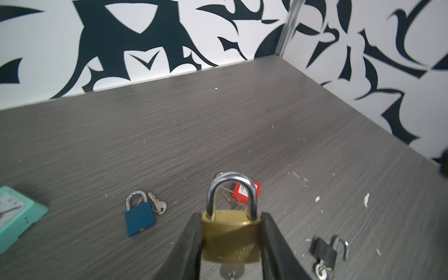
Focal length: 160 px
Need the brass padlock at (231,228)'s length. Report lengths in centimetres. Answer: Around 5.0 centimetres
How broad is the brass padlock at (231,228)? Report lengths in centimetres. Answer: Around 3.4 centimetres
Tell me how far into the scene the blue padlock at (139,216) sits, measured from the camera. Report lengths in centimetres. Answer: Around 24.4 centimetres
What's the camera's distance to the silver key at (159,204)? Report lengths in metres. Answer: Around 0.267 metres
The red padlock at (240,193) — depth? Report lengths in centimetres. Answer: Around 28.2 centimetres
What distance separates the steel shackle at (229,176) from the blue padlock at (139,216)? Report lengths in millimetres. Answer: Around 234 millimetres
